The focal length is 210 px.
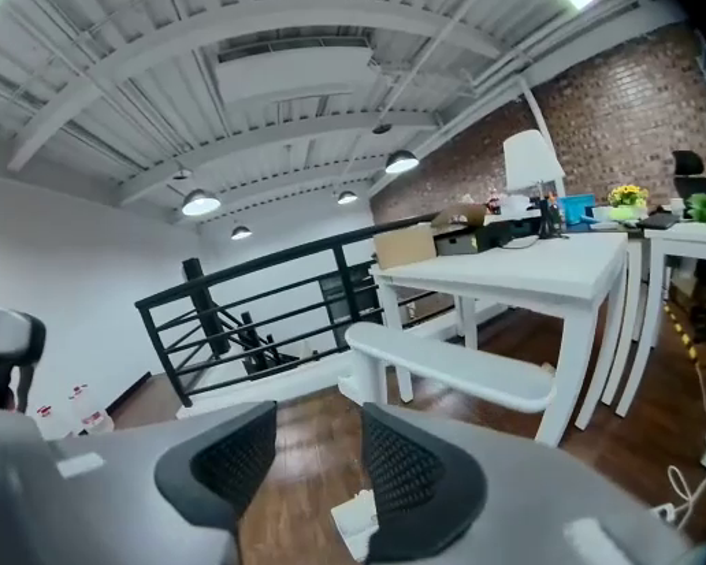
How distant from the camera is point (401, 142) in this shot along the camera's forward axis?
4.636 meters

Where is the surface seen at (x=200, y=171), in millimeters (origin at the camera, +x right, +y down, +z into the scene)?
(-2646, -2098, 2905)

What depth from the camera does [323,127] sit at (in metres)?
2.820

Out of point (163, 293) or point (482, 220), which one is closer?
point (482, 220)

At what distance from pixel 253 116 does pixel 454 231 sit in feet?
10.056

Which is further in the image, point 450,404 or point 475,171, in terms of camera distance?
point 475,171

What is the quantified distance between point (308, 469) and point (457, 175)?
4686mm

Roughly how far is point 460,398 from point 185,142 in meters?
4.010

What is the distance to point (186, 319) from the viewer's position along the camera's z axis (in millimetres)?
1091

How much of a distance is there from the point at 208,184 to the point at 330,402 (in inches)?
179.76

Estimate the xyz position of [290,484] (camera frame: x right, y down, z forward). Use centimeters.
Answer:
(-23.5, 87.9, 62.6)

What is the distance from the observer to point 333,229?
6.451 metres

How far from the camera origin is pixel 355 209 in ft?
21.908

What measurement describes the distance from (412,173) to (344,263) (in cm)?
451.0

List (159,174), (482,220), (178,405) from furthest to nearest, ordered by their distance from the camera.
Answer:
(159,174) → (178,405) → (482,220)

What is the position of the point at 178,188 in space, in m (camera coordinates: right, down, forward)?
(-3.271, -1.950, 2.992)

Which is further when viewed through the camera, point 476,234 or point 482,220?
point 482,220

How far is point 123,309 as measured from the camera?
1.769 m

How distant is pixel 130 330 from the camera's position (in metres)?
1.794

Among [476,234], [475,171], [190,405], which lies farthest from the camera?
[475,171]

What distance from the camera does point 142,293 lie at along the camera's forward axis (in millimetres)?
2259

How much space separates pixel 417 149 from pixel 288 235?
411.8 cm

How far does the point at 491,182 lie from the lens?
3.068m
